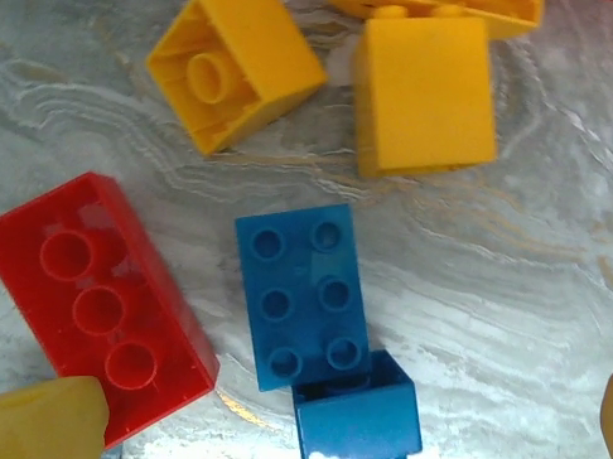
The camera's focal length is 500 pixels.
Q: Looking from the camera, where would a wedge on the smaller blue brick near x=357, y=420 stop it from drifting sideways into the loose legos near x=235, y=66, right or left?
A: Left
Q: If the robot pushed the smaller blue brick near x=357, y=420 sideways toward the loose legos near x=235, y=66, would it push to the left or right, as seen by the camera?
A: Left
